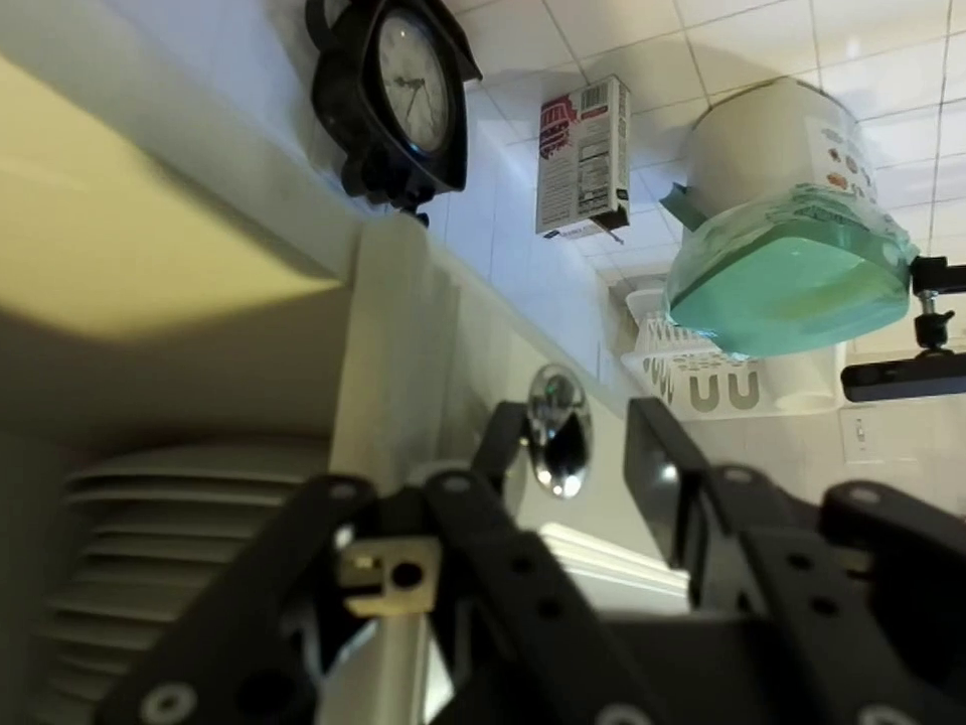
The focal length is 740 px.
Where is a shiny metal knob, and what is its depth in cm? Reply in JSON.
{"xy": [559, 429], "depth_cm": 16.6}
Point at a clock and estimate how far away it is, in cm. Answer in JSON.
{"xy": [394, 63], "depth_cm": 65.2}
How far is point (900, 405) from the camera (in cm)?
143.4
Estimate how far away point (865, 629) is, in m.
0.084
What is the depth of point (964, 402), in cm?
138.2
